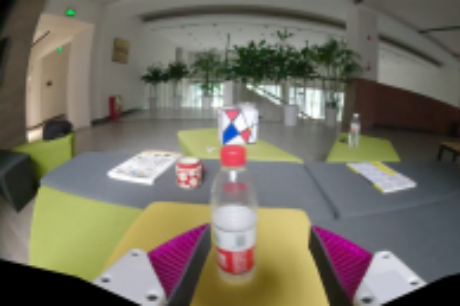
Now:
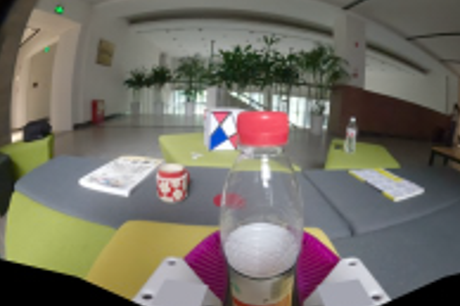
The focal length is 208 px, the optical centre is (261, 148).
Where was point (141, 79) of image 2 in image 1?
[157, 75]
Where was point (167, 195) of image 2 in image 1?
[184, 183]
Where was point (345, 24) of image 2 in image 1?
[357, 18]
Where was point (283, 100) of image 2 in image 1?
[299, 93]
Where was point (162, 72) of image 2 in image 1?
[178, 67]
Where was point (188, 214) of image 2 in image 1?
[201, 197]
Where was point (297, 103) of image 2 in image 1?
[313, 95]
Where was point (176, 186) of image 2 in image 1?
[192, 175]
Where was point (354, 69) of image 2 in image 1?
[367, 63]
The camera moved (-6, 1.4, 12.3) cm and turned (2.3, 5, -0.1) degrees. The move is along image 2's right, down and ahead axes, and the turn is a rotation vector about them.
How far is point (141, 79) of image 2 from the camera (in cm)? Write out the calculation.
In image 1: (157, 75)
Lens distortion: too large to triangulate
Depth by eye ≈ 527.2 cm
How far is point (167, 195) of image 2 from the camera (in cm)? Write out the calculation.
In image 1: (184, 183)
Lens distortion: too large to triangulate
Depth by eye ≈ 52.6 cm
